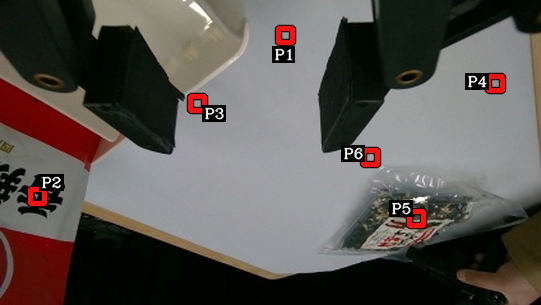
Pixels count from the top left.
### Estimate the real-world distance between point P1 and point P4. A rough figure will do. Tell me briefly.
I'd say 199mm.

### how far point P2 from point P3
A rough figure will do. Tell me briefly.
Best guess: 138mm.

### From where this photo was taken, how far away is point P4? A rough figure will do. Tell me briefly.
I'd say 250mm.

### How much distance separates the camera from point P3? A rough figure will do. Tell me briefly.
Approximately 259mm.

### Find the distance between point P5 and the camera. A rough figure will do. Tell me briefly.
About 393mm from the camera.

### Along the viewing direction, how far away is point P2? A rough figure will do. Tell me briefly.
Estimated at 188mm.

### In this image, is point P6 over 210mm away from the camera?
yep

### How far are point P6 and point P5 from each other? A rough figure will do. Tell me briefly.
The distance is about 144mm.

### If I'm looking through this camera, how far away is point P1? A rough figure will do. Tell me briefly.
Looks like 212mm.

